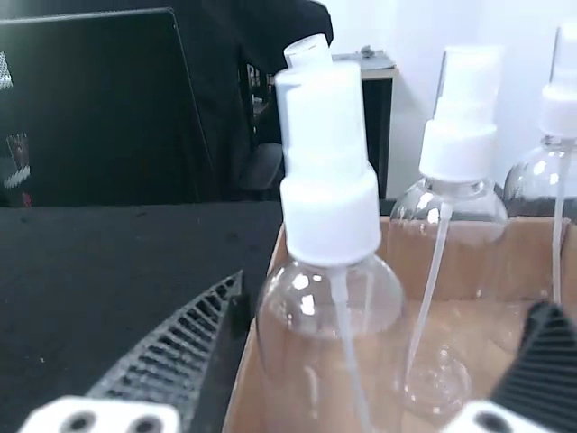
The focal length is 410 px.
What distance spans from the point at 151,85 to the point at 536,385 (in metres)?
0.542

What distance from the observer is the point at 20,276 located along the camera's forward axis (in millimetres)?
278

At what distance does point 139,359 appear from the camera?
3.54 inches

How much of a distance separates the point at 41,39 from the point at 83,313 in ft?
1.344

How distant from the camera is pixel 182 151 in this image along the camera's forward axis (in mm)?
592

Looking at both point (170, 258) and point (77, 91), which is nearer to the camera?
point (170, 258)

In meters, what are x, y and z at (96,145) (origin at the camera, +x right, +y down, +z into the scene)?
(-0.265, -0.097, 0.586)

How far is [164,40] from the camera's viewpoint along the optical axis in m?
0.500

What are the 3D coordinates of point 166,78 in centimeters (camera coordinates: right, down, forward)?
(-15.0, -17.4, 52.8)

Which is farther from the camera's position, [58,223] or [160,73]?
[160,73]

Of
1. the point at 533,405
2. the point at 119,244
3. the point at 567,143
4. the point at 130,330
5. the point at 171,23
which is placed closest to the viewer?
the point at 533,405

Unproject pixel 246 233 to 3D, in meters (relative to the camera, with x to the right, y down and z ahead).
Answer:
(-0.027, 0.015, 0.300)

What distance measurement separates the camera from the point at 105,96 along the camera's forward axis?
0.542 metres

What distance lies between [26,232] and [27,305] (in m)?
0.102

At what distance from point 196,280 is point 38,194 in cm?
50.1

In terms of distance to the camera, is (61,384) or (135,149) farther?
(135,149)

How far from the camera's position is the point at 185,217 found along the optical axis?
32.8 centimetres

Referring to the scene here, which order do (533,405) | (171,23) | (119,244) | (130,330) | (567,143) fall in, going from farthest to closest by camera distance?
(171,23)
(119,244)
(130,330)
(567,143)
(533,405)

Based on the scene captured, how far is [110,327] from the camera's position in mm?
228

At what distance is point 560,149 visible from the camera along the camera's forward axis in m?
0.173

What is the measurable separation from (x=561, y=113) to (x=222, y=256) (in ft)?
0.664

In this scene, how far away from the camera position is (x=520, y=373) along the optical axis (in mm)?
83

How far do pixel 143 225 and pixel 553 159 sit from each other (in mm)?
270
